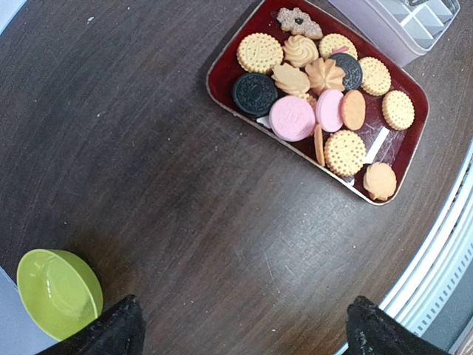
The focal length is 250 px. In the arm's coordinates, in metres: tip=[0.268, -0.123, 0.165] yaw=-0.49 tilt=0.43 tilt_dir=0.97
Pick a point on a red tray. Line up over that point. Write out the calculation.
Red tray: pixel (397, 147)
Going straight down, the gripper lands at: (238, 236)
Error right in the picture ≈ 0.190 m
Error up in the picture ≈ 0.098 m
Picture right, in the arm's axes = (cos(yaw), sin(yaw)) = (cos(-0.49), sin(-0.49)) = (0.882, -0.471)
Picture up, in the arm's axes = (-sin(yaw), cos(yaw)) = (0.471, 0.882)
Move = error right · picture right + error up · picture up = 0.190 · (0.882, -0.471) + 0.098 · (0.471, 0.882) = (0.214, -0.003) m
Target = tip + move = (0.268, -0.123) + (0.214, -0.003) = (0.482, -0.126) m
Length of the move = √(0.214² + (-0.003)²) = 0.214 m
Already lined up (within 0.02 m)? 0.214 ≥ 0.02, so no
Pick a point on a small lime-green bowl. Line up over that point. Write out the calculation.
Small lime-green bowl: pixel (60, 288)
Going straight down, the gripper lands at: (238, 236)
Error right in the picture ≈ -0.216 m
Error up in the picture ≈ -0.071 m
Picture right, in the arm's axes = (cos(yaw), sin(yaw)) = (cos(-0.49), sin(-0.49)) = (0.882, -0.471)
Picture up, in the arm's axes = (-sin(yaw), cos(yaw)) = (0.471, 0.882)
Move = error right · picture right + error up · picture up = -0.216 · (0.882, -0.471) + (-0.071) · (0.471, 0.882) = (-0.224, 0.039) m
Target = tip + move = (0.268, -0.123) + (-0.224, 0.039) = (0.044, -0.084) m
Length of the move = √((-0.224)² + 0.039²) = 0.227 m
Already lined up (within 0.02 m)? 0.227 ≥ 0.02, so no
